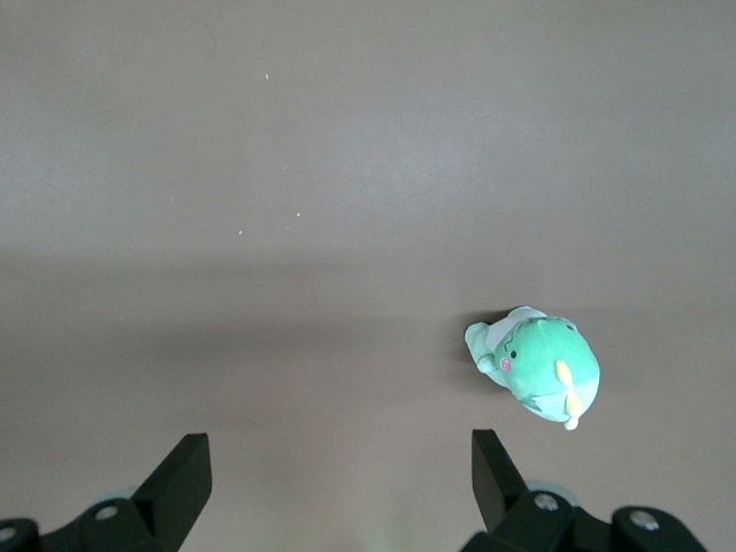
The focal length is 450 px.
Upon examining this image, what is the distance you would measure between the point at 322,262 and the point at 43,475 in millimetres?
519

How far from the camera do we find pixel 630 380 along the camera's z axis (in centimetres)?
65.3

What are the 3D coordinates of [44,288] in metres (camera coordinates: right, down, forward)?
(-0.446, 0.014, 0.602)

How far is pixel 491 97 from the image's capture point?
1.903 feet

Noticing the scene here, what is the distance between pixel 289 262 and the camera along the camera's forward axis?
1.995ft

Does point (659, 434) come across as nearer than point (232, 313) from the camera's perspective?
No

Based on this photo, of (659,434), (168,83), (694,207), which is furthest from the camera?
(659,434)

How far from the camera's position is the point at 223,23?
0.553 meters

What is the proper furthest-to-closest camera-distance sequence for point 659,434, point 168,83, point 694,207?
point 659,434
point 694,207
point 168,83

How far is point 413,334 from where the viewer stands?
63.0 centimetres

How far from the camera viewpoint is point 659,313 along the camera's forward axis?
0.636 metres

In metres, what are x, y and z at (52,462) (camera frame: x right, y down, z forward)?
(-0.465, 0.270, 0.644)

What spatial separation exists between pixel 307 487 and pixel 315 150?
0.489 metres

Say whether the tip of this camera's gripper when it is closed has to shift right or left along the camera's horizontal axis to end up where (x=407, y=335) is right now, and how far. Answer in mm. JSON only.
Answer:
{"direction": "right", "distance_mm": 63}

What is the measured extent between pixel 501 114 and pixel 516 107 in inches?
0.84

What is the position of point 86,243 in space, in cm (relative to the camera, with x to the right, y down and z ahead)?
(-38.2, -4.7, 59.4)

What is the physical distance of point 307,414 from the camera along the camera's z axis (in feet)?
2.117

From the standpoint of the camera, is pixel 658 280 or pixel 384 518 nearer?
pixel 658 280

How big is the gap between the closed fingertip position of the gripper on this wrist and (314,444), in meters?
0.529

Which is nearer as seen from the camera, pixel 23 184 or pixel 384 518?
pixel 23 184

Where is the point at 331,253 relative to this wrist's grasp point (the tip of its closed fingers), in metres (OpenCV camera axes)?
(-0.042, -0.093, 0.444)

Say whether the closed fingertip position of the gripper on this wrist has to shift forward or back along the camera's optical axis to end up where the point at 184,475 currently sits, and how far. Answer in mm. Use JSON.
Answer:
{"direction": "back", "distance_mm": 35}

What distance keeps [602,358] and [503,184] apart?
0.294 m

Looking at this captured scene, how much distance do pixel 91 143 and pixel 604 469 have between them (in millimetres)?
867

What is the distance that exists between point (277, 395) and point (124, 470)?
10.12 inches

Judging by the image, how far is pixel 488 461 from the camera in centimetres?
13.3

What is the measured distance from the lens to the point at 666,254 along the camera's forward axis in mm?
622
